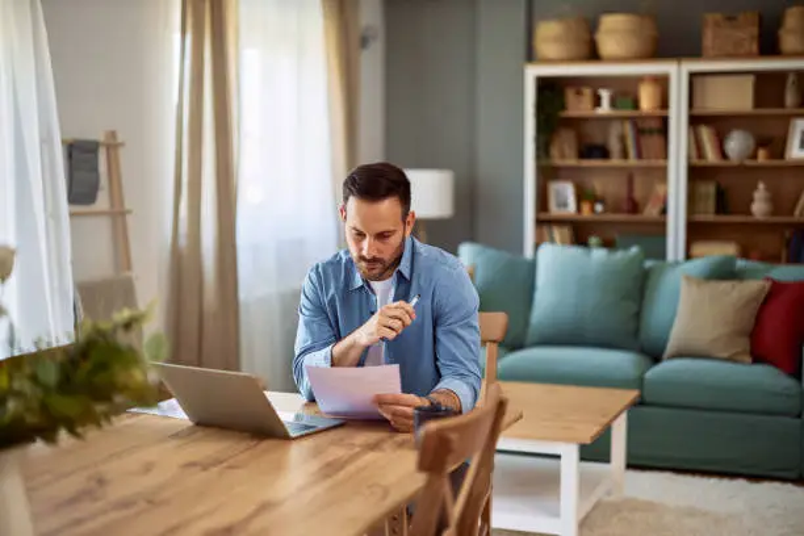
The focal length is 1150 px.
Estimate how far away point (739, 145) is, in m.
7.133
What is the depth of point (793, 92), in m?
6.965
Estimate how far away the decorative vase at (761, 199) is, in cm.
713.3
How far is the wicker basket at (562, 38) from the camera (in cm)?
723.0
